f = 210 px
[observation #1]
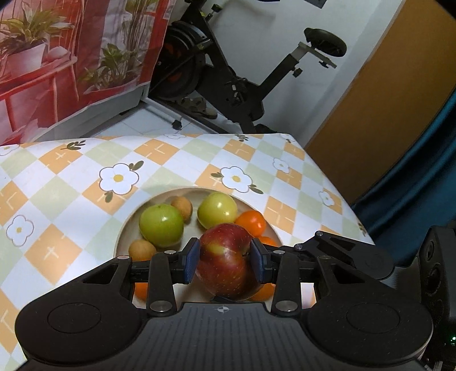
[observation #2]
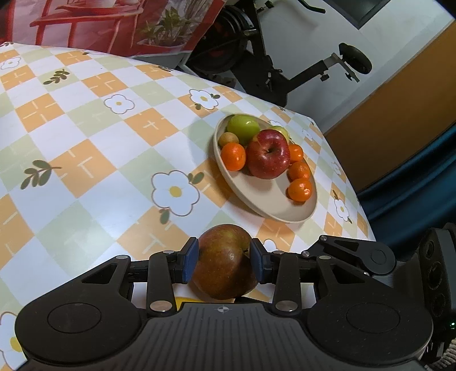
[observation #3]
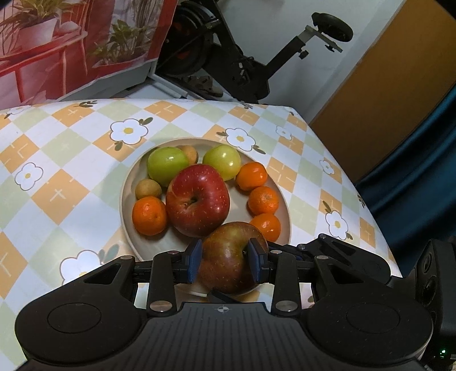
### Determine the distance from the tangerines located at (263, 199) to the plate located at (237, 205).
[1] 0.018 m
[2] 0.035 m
2

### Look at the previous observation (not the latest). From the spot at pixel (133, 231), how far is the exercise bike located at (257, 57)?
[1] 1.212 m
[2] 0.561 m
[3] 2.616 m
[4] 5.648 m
1

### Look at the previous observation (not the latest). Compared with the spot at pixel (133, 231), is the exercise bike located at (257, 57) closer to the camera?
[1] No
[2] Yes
1

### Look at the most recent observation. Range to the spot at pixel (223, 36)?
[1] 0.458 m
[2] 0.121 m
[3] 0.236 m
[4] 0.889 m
4

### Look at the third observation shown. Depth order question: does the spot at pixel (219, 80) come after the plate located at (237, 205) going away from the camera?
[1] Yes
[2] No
1

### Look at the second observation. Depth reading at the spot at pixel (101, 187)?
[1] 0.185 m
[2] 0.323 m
1

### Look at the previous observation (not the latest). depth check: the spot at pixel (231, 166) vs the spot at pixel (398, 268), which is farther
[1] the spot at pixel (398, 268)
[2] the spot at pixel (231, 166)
2

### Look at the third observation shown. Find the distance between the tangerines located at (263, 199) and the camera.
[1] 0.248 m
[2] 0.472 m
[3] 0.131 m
1

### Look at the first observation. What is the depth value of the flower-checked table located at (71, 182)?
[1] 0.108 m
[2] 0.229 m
2

